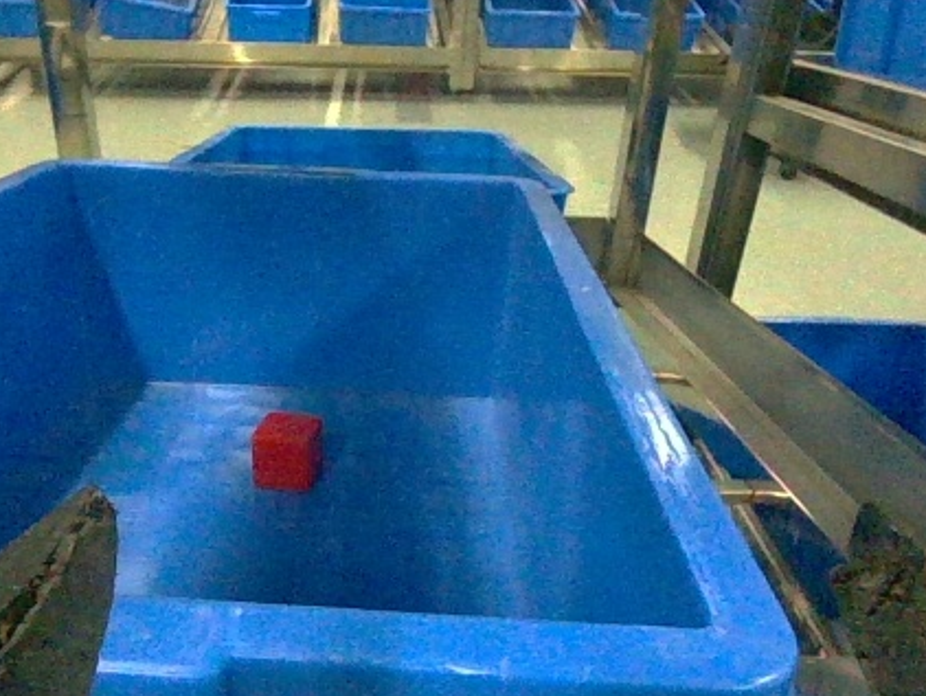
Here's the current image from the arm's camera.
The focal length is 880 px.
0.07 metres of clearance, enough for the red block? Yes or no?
Yes.
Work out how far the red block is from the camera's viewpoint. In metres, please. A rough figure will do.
About 0.53 metres.
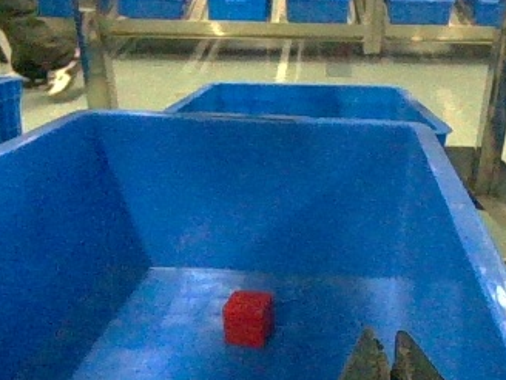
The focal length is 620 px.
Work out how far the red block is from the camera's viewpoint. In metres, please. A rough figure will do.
About 0.52 metres.
